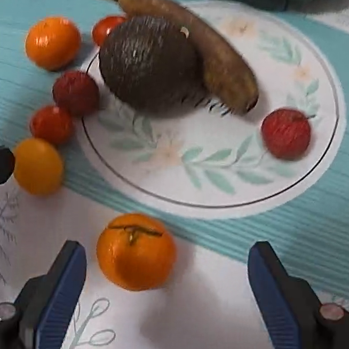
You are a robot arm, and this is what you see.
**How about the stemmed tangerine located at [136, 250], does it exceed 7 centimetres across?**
Nope

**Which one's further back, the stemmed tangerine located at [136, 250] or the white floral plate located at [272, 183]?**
white floral plate

